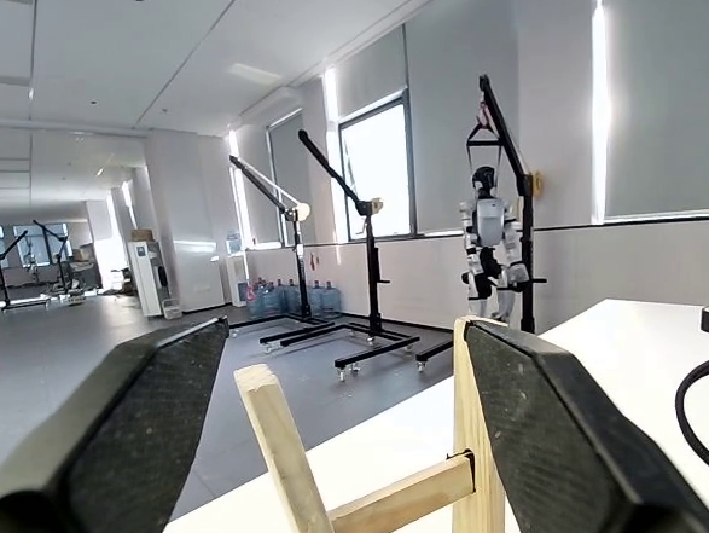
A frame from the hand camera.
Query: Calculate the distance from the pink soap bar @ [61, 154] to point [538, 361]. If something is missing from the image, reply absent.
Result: absent
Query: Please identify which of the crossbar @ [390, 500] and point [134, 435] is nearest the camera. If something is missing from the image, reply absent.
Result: point [134, 435]
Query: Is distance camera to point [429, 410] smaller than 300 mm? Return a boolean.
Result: false
